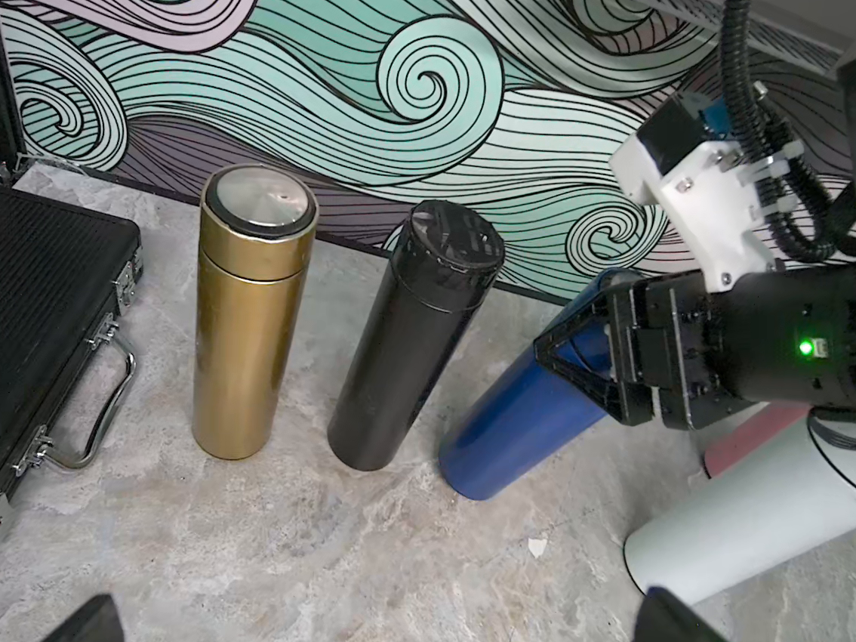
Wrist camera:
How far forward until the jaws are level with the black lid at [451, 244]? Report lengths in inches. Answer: approx. 8.5 in
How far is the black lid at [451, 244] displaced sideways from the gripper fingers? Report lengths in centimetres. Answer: 4.2 cm right
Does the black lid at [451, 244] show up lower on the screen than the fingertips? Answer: no
